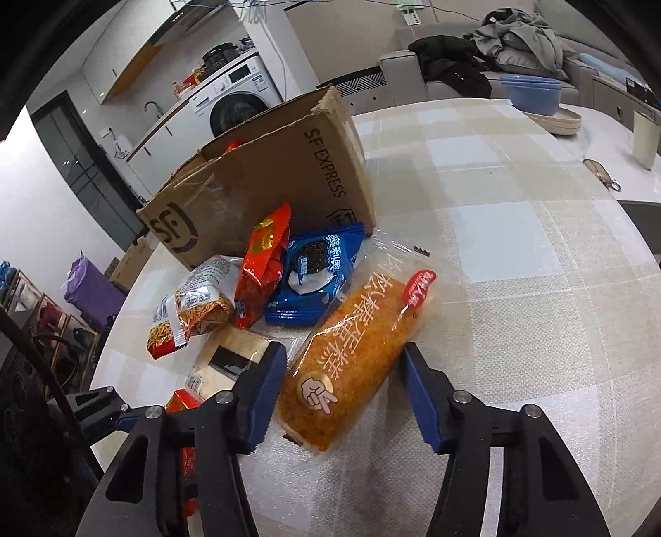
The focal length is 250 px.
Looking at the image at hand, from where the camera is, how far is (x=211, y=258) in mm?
208

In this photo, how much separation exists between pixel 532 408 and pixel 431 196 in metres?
0.212

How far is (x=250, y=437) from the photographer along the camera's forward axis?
0.067 m

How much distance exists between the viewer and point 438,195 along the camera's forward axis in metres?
0.226

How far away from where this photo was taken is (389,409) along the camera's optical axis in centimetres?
12.9

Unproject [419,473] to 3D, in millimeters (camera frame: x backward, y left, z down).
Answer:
(-102, -40, 97)

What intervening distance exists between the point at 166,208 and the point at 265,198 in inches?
3.99

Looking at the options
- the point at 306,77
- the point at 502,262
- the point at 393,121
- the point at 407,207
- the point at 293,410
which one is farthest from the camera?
the point at 306,77

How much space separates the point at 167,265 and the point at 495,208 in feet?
1.514

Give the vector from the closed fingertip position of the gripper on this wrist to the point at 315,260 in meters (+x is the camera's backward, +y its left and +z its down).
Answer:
(-0.044, 0.020, -0.054)

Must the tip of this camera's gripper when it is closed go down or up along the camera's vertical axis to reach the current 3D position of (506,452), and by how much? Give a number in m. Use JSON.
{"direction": "down", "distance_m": 0.020}

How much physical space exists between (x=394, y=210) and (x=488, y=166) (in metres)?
0.132

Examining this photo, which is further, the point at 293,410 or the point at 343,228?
the point at 343,228

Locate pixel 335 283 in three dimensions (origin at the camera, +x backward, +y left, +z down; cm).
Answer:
(-15.8, 0.4, -0.2)

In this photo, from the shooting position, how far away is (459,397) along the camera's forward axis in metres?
0.077

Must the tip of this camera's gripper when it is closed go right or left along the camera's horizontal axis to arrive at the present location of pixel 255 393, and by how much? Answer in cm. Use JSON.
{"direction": "left", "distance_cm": 3.3}

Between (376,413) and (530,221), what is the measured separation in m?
0.195

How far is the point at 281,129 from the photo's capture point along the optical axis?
5.33 inches

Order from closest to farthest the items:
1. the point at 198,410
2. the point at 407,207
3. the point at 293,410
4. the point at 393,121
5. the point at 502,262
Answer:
the point at 198,410 < the point at 293,410 < the point at 502,262 < the point at 407,207 < the point at 393,121

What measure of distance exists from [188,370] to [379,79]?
99.83 inches

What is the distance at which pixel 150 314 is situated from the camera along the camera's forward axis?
28.7 centimetres

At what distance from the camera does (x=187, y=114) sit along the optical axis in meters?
1.550

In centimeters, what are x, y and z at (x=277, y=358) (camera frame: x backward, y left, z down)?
(-10.9, 2.9, 3.2)

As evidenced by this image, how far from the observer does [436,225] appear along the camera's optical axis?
0.202 metres

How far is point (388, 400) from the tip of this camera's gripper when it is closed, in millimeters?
37

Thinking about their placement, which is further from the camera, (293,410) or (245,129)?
(245,129)

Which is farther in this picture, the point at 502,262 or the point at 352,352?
the point at 502,262
